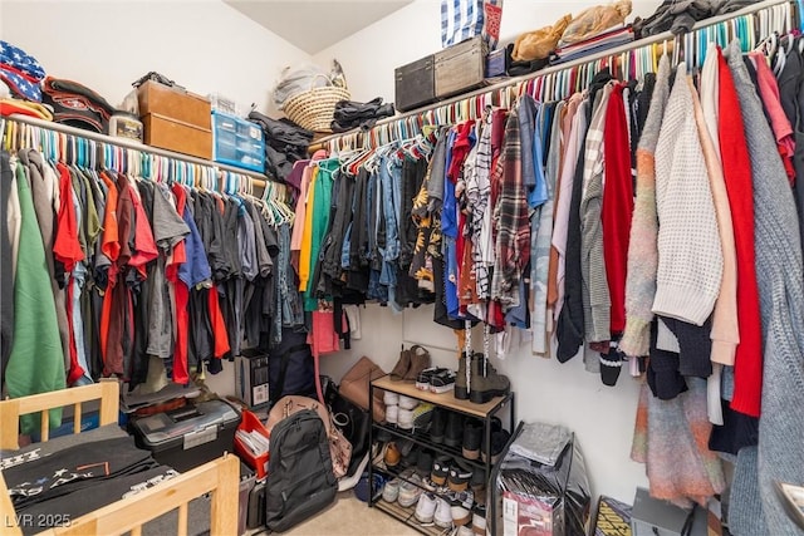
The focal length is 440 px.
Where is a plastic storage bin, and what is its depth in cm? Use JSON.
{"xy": [238, 142], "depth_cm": 209.2}
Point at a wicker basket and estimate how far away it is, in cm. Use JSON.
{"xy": [315, 107], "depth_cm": 219.5}
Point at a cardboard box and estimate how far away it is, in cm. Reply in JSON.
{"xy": [173, 104], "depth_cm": 182.8}
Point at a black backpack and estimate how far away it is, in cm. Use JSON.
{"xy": [298, 471], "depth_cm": 183.7}
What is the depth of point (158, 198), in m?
1.648
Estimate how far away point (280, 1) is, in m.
2.288
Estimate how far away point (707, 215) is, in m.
1.066
